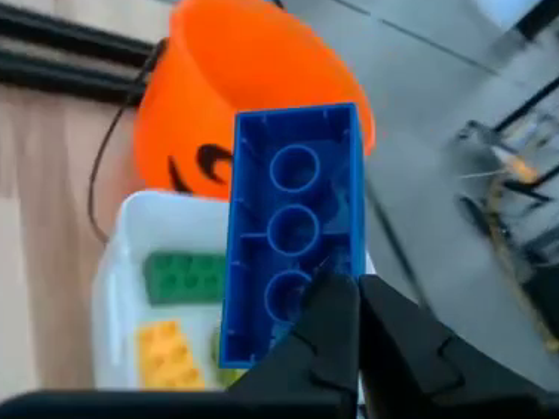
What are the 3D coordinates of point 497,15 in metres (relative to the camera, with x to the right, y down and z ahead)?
(2.229, -1.986, 4.788)

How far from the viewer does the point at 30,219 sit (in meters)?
0.337

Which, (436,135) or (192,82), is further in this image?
(436,135)

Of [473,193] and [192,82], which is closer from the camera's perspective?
[192,82]

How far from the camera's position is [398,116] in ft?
9.481

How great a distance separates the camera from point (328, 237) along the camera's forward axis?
11.1 centimetres

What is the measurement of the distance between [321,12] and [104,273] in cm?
316.0

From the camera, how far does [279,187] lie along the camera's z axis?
0.117 m

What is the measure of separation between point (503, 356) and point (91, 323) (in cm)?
221.2

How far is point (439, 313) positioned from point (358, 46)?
1.892 m

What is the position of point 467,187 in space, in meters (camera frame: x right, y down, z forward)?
(1.149, -0.135, 2.879)

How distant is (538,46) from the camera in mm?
4991

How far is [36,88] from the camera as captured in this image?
401mm

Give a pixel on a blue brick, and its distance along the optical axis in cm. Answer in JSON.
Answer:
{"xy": [288, 231], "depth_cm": 11.9}

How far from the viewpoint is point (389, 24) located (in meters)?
3.687

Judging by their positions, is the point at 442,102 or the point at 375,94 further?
the point at 442,102

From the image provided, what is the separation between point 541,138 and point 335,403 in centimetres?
394.6

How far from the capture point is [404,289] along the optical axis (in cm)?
199.8
